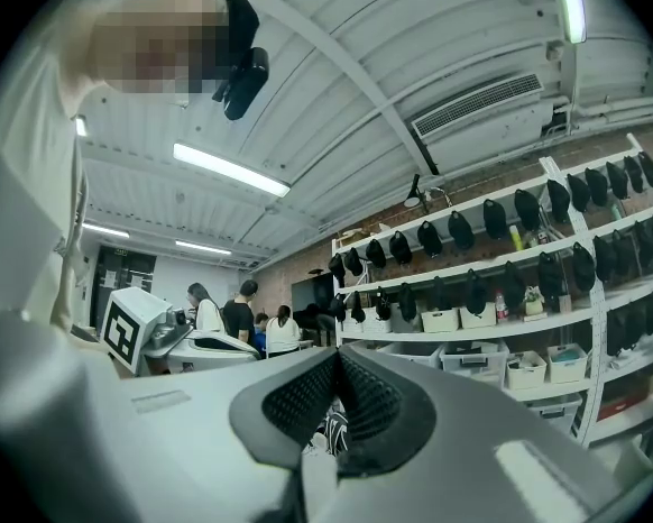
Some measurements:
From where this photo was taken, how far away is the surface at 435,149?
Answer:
Around 1237 millimetres
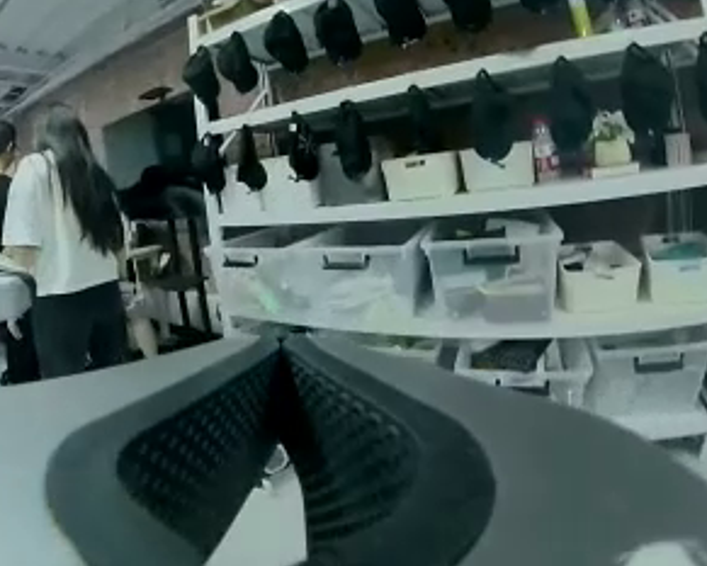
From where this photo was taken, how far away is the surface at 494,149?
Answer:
Around 1026 millimetres
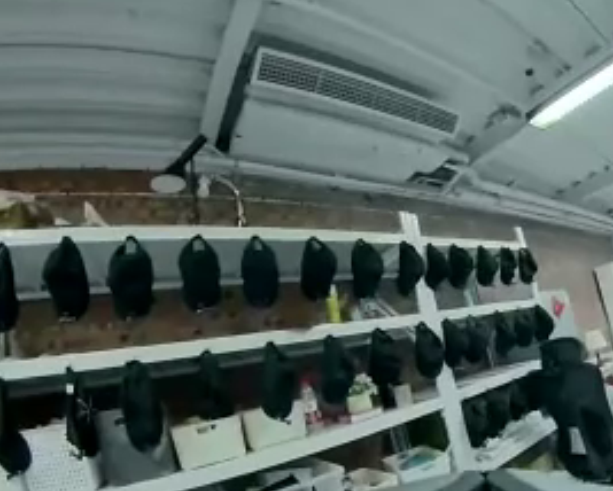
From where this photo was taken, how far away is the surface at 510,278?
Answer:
Around 1837 millimetres
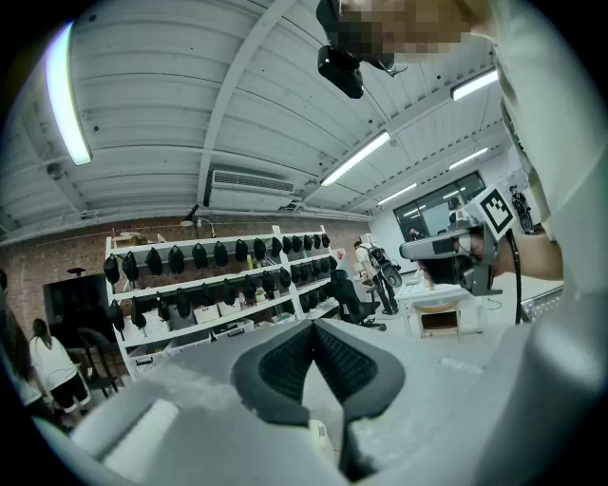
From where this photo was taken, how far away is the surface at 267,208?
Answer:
Around 2489 millimetres
